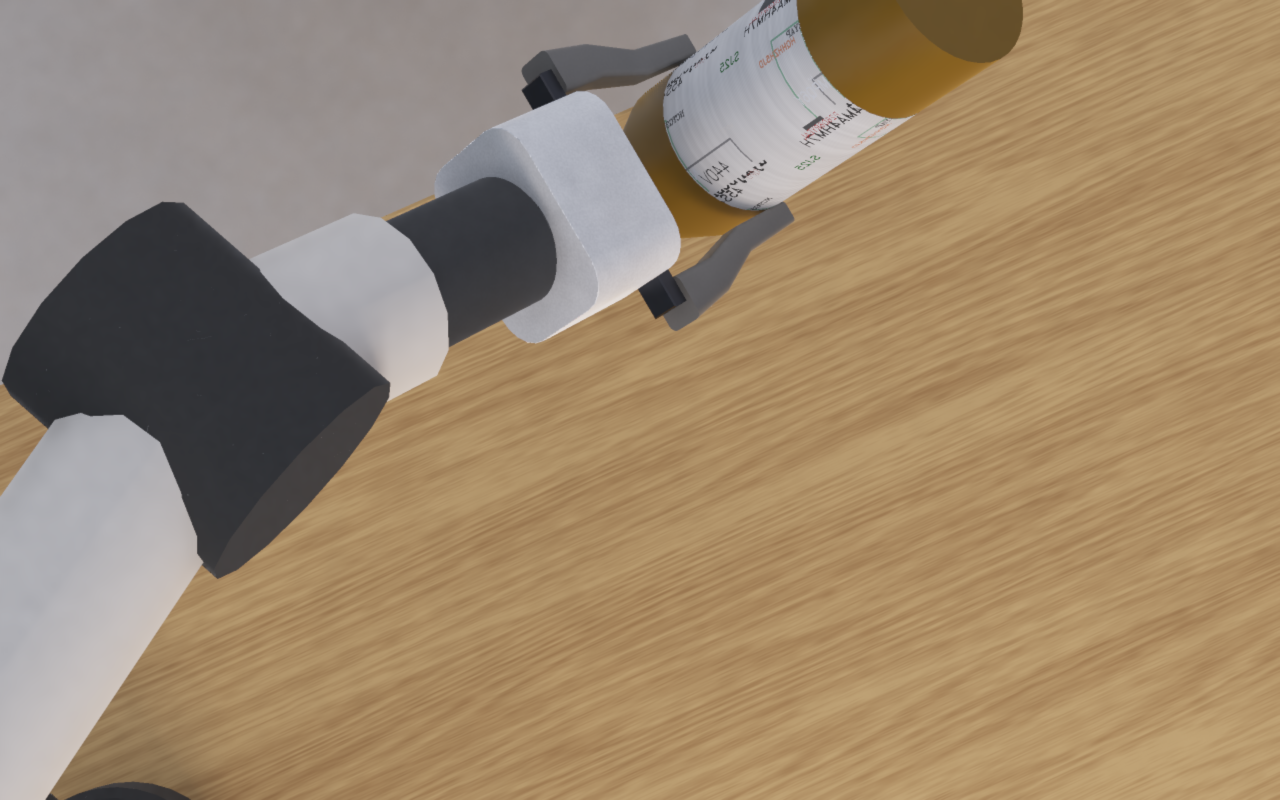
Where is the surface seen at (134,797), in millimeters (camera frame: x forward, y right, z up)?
(859, -210, -165)

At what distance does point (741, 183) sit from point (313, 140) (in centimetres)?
91.9

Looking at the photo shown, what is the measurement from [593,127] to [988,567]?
0.34m

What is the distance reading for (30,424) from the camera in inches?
35.77

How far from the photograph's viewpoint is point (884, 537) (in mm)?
904

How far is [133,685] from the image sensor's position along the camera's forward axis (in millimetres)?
898

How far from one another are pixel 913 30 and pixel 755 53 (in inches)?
2.59

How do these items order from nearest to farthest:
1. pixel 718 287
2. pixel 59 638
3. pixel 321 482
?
pixel 59 638, pixel 321 482, pixel 718 287

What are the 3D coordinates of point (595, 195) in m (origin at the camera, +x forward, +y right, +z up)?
(0.651, -0.014, 0.064)

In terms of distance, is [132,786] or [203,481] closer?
[203,481]

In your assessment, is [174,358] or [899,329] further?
[899,329]

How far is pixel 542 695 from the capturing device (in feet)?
2.94

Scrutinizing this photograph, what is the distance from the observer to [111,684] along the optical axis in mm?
549

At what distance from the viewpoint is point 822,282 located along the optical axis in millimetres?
915

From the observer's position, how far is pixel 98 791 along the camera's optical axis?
861 millimetres

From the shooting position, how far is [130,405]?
0.55 m

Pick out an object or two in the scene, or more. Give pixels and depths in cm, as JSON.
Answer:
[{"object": "bottle", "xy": [802, 96], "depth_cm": 66.6}]

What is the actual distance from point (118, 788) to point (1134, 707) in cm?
43.3
